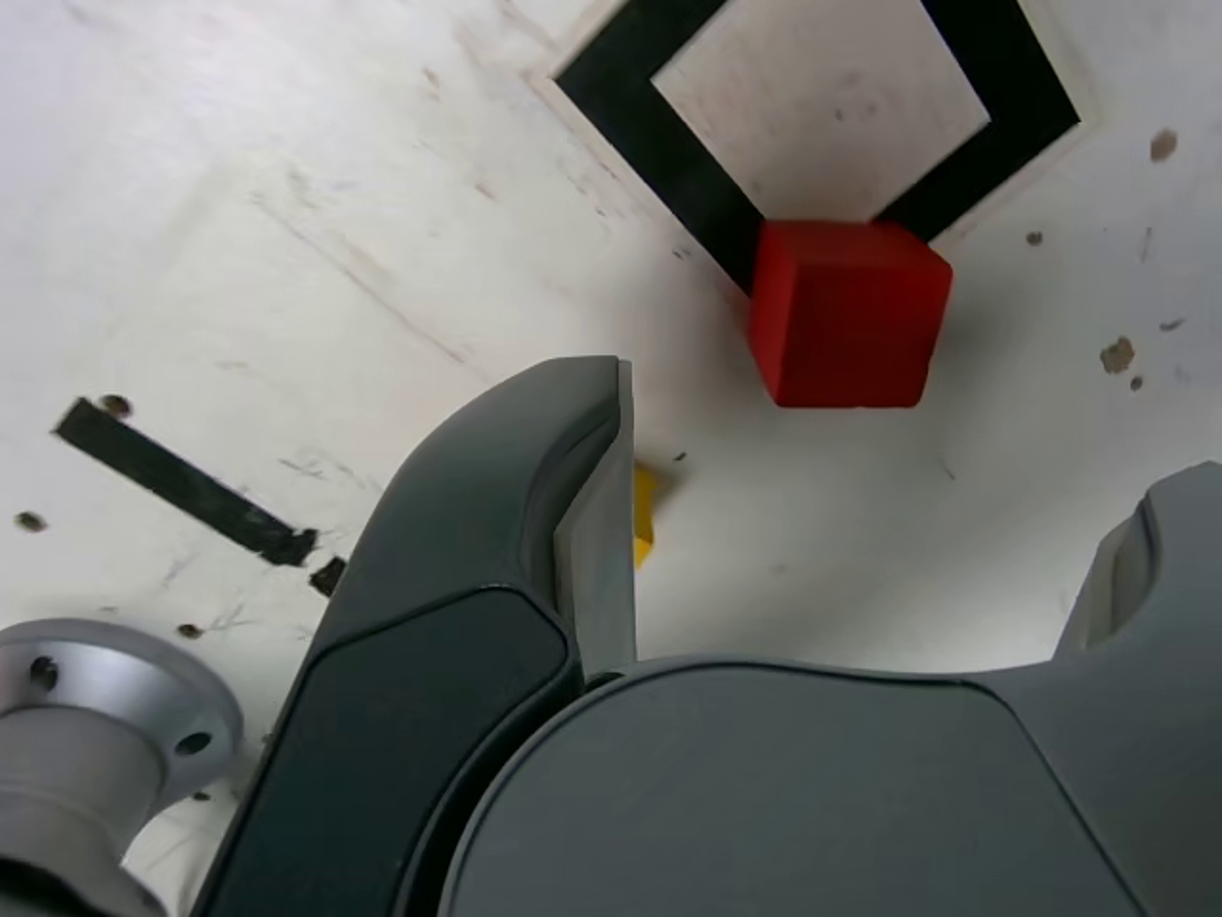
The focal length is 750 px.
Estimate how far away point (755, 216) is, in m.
0.214
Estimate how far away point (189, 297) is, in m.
0.221
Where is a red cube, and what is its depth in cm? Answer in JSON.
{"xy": [850, 297], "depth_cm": 18.5}
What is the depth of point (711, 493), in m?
0.268
